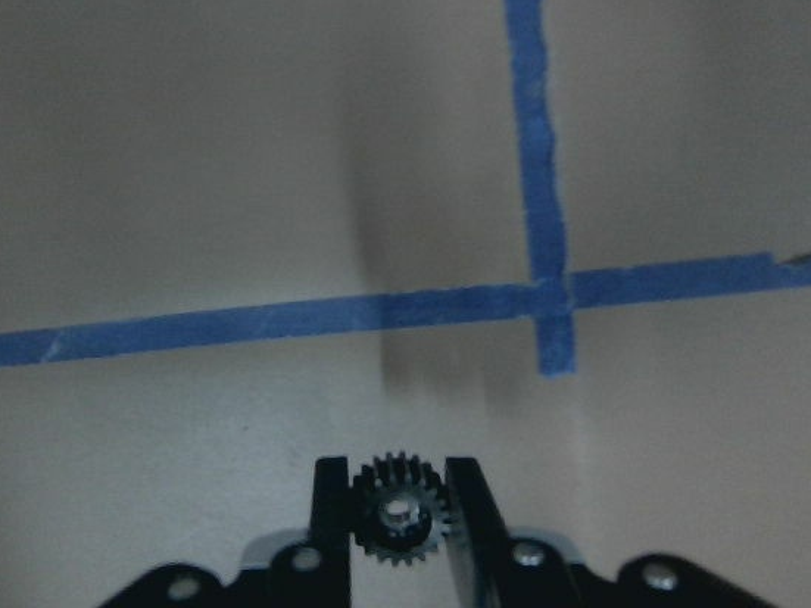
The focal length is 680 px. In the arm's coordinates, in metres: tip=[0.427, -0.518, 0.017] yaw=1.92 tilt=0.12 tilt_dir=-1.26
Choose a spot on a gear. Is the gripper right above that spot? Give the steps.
Gear: pixel (401, 508)
Spot straight below the gripper: (396, 501)
Offset right in the image ≈ 0.000 m
Offset up in the image ≈ -0.005 m
Image right, in the arm's axes = (cos(yaw), sin(yaw)) = (cos(1.92), sin(1.92)) = (-0.342, 0.940)
Image up, in the arm's axes = (-sin(yaw), cos(yaw)) = (-0.940, -0.342)
Move = offset right × image right + offset up × image up = 0.000 × (-0.342, 0.940) + (-0.005) × (-0.940, -0.342) = (0.005, 0.002) m
Target = tip + move = (0.427, -0.518) + (0.005, 0.002) = (0.432, -0.516) m
Length of the move = √(0.005² + 0.002²) = 0.005 m
Lined up (within 0.02 m)? 0.005 < 0.02, so yes
